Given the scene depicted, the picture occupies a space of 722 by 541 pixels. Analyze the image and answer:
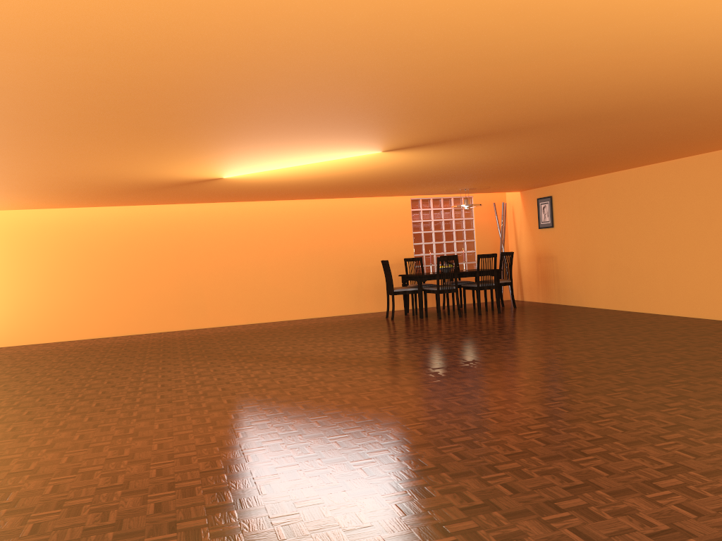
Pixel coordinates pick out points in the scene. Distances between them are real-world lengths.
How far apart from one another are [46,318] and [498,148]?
6264 mm

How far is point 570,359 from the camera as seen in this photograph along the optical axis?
479 cm

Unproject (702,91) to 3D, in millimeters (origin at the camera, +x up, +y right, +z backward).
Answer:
(1025, 1958, -3584)

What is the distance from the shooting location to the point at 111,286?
27.6ft

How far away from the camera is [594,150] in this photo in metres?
5.69

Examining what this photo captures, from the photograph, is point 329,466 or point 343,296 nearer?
point 329,466

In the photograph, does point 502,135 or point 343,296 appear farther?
point 343,296

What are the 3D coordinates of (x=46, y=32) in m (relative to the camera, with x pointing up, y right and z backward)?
(0.79, -1.04, -2.08)

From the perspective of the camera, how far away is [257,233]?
8.99 metres

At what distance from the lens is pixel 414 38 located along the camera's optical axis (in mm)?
2367

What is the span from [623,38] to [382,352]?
12.1 ft

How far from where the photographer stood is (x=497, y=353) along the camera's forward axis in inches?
207

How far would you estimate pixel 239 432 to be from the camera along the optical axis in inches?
131

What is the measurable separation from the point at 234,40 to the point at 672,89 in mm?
2497

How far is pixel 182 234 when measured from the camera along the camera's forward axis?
8680 mm

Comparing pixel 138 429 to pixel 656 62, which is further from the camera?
pixel 138 429

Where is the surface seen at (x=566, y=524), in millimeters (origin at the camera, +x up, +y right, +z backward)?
(-819, 662, -2014)

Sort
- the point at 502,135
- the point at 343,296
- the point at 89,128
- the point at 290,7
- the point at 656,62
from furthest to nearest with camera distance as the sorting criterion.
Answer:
the point at 343,296 → the point at 502,135 → the point at 89,128 → the point at 656,62 → the point at 290,7

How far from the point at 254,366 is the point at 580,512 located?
3.67 metres

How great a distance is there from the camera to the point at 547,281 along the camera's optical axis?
363 inches

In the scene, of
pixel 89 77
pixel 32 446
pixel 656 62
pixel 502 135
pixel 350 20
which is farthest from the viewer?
pixel 502 135

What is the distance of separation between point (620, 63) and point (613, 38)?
42 centimetres

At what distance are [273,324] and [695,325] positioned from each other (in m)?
5.20
